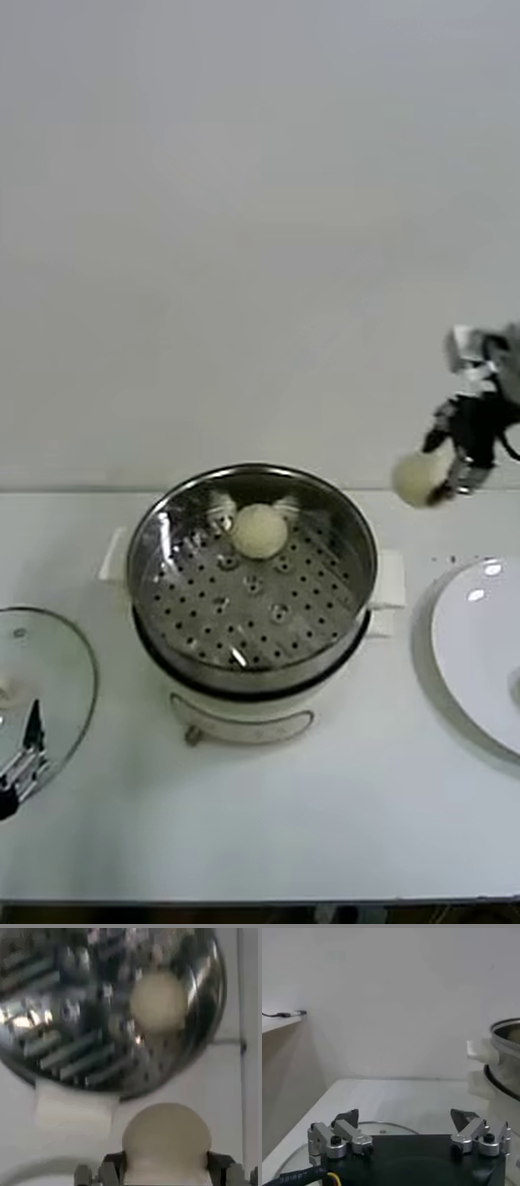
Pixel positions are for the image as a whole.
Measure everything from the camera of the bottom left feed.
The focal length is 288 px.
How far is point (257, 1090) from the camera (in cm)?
59.0
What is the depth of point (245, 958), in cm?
63.8
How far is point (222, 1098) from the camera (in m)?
0.571
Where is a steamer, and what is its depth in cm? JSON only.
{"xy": [17, 1012], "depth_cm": 36.7}
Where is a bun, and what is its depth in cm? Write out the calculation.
Location: (165, 1139)
Endpoints: (122, 1144), (211, 1144)
Size in the image = 211 - 122 = 89 px
True size ≈ 7.1 cm
Depth = focal length · true size / size in the image = 288 · 7.1 / 89 = 23.0 cm
